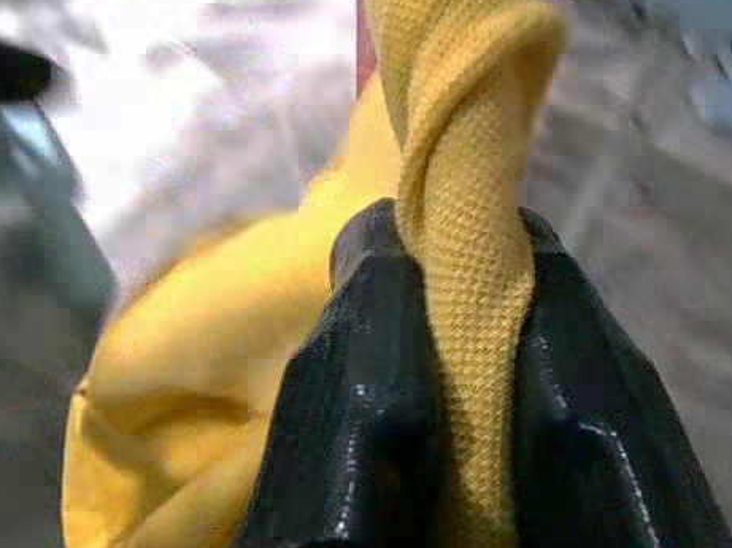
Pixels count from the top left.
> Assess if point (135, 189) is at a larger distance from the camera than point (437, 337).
Yes.
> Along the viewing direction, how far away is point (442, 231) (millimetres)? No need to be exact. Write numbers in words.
Sixty-three millimetres.
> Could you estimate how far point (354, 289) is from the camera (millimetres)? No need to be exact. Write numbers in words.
Sixty-five millimetres.
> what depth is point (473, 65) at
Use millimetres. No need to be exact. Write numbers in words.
Sixty-one millimetres.
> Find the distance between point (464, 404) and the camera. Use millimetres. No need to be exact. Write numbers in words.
Sixty-one millimetres.
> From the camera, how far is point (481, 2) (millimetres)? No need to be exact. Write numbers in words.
Sixty-three millimetres.
